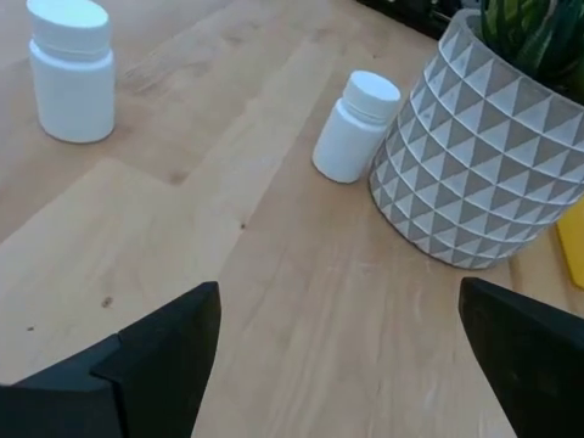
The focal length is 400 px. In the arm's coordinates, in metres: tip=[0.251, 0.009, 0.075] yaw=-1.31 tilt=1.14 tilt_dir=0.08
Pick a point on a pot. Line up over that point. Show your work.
Pot: pixel (493, 158)
Where the gripper would land: (252, 400)
Error right in the picture ~ 0.102 m
Error up in the picture ~ 0.112 m
Picture right, in the arm's axes = (cos(yaw), sin(yaw)) = (cos(-1.31), sin(-1.31)) = (0.258, -0.966)
Picture up, in the arm's axes = (-sin(yaw), cos(yaw)) = (0.966, 0.258)
Move = error right * picture right + error up * picture up = 0.102 * (0.258, -0.966) + 0.112 * (0.966, 0.258) = (0.135, -0.070) m
New position = tip + move = (0.251, 0.009) + (0.135, -0.070) = (0.386, -0.061) m
Length of the move = sqrt(0.135**2 + (-0.070)**2) = 0.152 m
Lined up before moving (within 0.02 m)? 0.152 >= 0.02, so no
